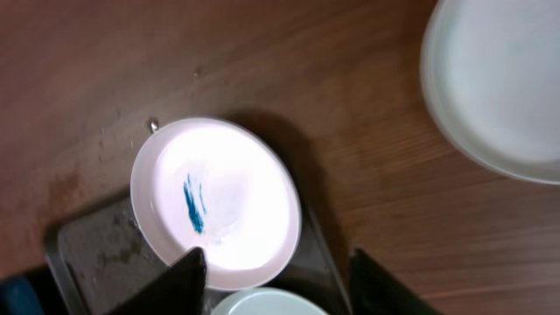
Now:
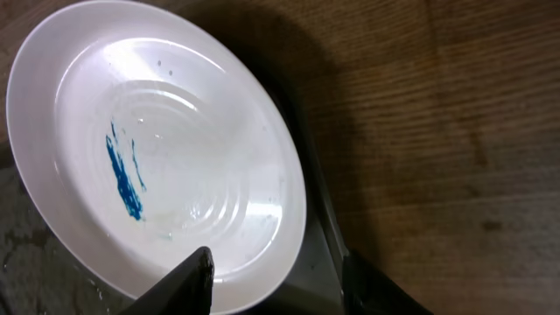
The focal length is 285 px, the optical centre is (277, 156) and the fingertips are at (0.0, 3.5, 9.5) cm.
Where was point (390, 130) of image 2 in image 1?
[339, 170]
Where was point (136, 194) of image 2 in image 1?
[200, 216]
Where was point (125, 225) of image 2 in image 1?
[192, 236]
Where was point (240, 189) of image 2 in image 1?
[261, 209]
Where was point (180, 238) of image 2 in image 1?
[227, 240]
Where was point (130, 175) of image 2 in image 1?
[197, 205]
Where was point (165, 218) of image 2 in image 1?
[218, 229]
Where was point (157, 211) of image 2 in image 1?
[213, 225]
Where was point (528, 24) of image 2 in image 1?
[395, 117]
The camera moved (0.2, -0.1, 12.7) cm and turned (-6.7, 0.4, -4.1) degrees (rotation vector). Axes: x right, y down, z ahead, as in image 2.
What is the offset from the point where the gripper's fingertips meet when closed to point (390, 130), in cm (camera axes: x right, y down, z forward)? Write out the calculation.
Same point in image 1: (339, 170)
Lens distortion: small
Without the rotation = (339, 170) rotated by (6.7, -0.4, 4.1) degrees = (337, 141)
Shift in x = 337 - 390 = -53 px
Pixels from centre = 337 - 277 = 60 px
Depth = (focal length · move right - pixels from centre · move ahead) / shift = (285 · 0.2 - 60 · 12.7) / (-53) = (57 - 762) / (-53) = -705 / (-53) = 13.3 cm
Right of the camera = (x - centre x) · depth / focal length = (390 - 277) · 13.3 / 285 = 5.3 cm
Down from the camera = (y - centre y) · depth / focal length = (130 - 156) · 13.3 / 285 = -1.2 cm
Offset = (right, down, depth) - fingertips = (5.3, -1.2, 13.3) - (0.0, 3.5, 9.5) = (5.3, -4.7, 3.8) cm
Would closing now pinch that exact spot? no
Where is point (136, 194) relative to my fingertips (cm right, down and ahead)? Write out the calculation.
Same point in image 1: (200, 216)
Lens distortion: small
Without the rotation = (200, 216) rotated by (6.7, -0.4, 4.1) degrees = (196, 176)
Shift in x = 196 - 136 = 60 px
Pixels from centre = 196 - 277 = -81 px
Depth = (focal length · move right - pixels from centre · move ahead) / shift = (285 · 0.2 - (-81) · 12.7) / 60 = (57 - (-1028.7)) / 60 = 1085.7 / 60 = 18.1 cm
Right of the camera = (x - centre x) · depth / focal length = (136 - 277) · 18.1 / 285 = -9.0 cm
Down from the camera = (y - centre y) · depth / focal length = (194 - 156) · 18.1 / 285 = 2.4 cm
Offset = (right, down, depth) - fingertips = (-9.0, 2.4, 18.1) - (0.0, 3.5, 9.5) = (-9.0, -1.1, 8.6) cm
Would closing now pinch that exact spot? no
